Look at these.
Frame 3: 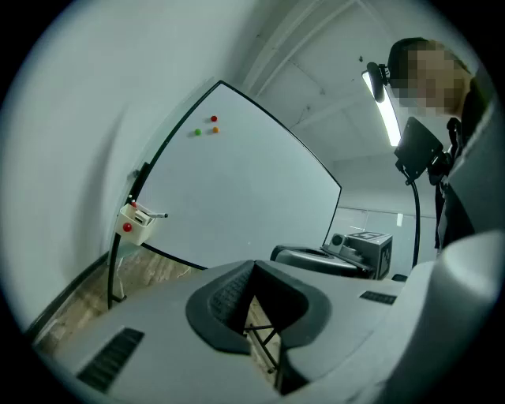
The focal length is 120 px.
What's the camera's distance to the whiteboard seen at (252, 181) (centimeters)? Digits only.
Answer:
54.8
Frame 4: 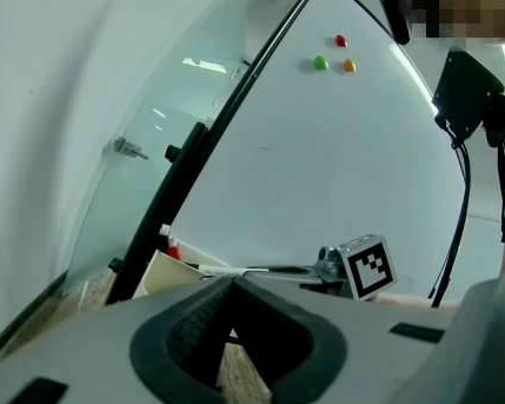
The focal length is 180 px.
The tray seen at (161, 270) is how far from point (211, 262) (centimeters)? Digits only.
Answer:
8.6
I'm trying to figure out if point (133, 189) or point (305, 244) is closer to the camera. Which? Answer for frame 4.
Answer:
point (305, 244)
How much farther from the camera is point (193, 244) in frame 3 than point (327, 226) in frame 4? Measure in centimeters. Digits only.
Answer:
13.7
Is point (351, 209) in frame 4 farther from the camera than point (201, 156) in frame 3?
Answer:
no
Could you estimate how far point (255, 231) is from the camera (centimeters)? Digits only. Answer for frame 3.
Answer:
56.8
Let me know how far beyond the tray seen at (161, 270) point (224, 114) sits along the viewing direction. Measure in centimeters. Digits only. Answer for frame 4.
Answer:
4.7
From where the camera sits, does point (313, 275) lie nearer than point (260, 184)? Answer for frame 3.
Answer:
yes
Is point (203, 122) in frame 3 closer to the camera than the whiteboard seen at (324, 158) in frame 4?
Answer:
no
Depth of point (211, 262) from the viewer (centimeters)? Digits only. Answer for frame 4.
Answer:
26.2
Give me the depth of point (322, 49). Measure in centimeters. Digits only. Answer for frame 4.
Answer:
26.3
